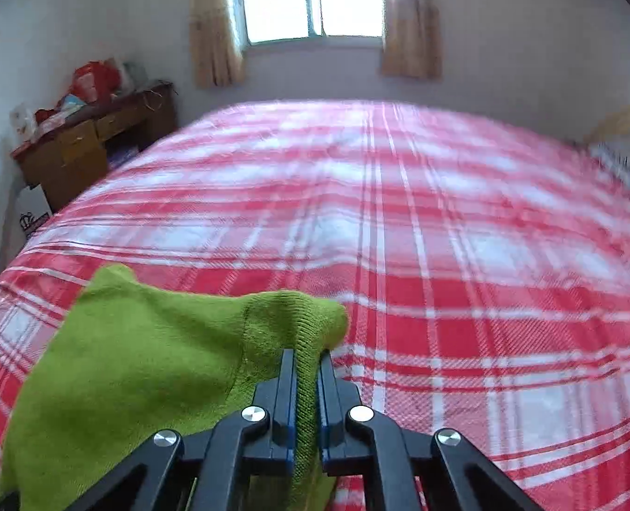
- estimated depth of the spot at 156,102: 1.59 meters.
- far object the spot at 367,347 vs the spot at 294,73: The spot at 294,73.
- range delta the spot at 152,103 minus the spot at 421,203: 1.24 meters.
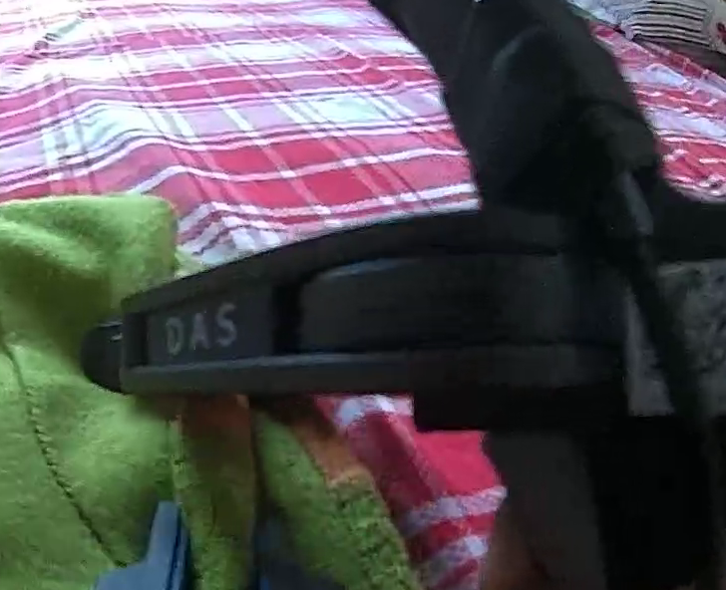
- estimated depth of the spot at 73,397: 0.13 meters.
- far object the spot at 250,517 vs the spot at 518,204: The spot at 250,517.
- range delta the spot at 666,22 minus the spot at 443,393: 0.89 meters.
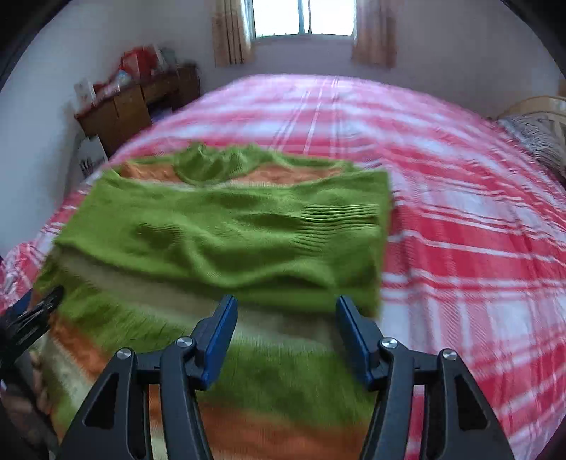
- estimated depth of the spot at 264,107: 0.46 meters.
- far object the spot at 461,159 vs the spot at 457,223: The spot at 461,159.
- range delta the spot at 327,118 minus the spot at 230,425: 0.30 meters.
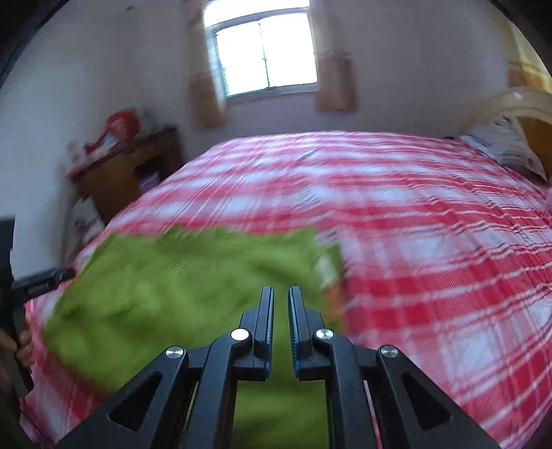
- estimated depth of the spot at 431,376: 0.11 meters.
- far object the spot at 245,334 vs the spot at 97,217: The spot at 97,217.
- range delta the spot at 247,217 minus the spot at 301,344: 0.30 meters.
